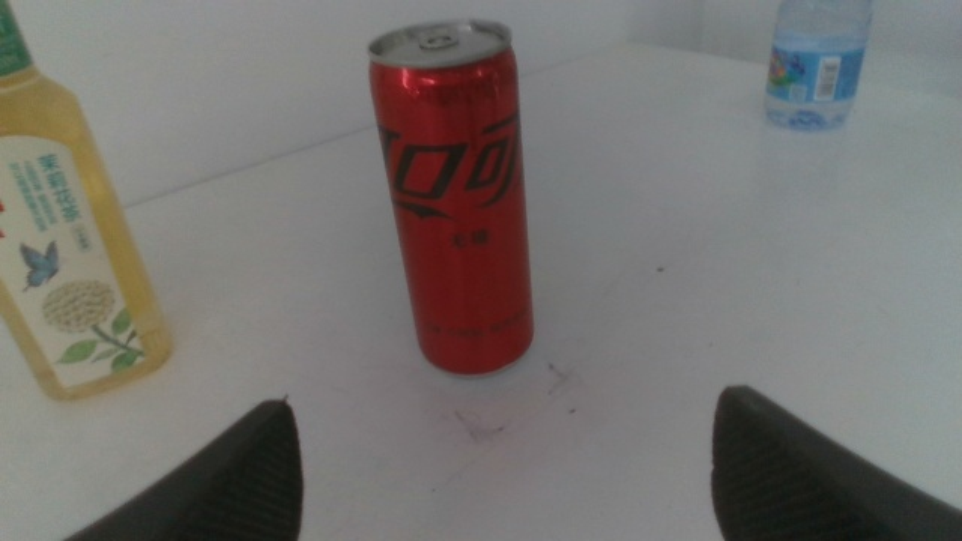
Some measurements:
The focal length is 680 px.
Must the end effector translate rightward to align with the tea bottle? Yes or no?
no

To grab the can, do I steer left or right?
left

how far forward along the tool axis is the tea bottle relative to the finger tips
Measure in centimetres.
18.0 cm

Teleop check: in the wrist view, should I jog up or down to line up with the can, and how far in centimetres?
up: 0.7 cm

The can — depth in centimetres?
25.7 cm

